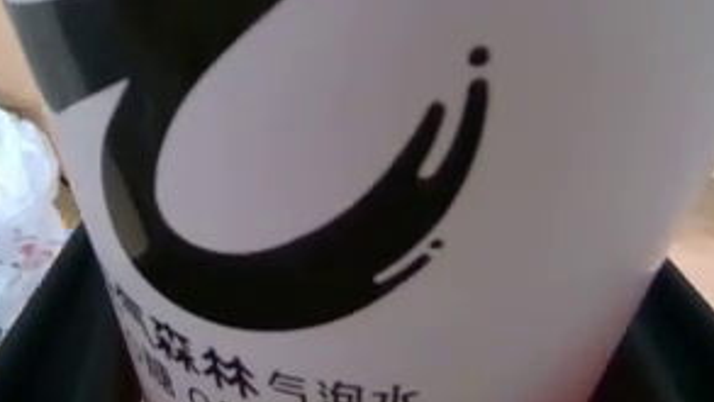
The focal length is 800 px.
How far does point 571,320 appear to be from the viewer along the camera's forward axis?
7.5cm

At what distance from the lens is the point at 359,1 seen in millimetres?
54

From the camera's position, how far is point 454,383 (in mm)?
74

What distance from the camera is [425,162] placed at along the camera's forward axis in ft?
0.197

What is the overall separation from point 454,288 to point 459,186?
1.0 centimetres

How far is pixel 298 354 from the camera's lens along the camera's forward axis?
0.233ft

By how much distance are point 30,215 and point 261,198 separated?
1.263 ft

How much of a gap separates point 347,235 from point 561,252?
1.8 centimetres

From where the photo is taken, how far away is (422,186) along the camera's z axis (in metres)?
0.061

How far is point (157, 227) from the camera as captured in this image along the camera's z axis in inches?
2.66

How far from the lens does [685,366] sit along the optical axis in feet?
0.306

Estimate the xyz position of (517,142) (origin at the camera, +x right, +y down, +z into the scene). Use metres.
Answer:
(0.012, -0.004, 0.060)

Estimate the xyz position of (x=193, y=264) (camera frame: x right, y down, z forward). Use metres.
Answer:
(-0.014, 0.006, 0.068)

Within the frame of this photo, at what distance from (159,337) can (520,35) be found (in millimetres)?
45

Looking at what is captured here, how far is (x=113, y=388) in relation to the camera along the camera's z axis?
0.085m

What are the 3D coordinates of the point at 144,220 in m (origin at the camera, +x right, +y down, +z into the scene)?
(-0.018, 0.002, 0.068)
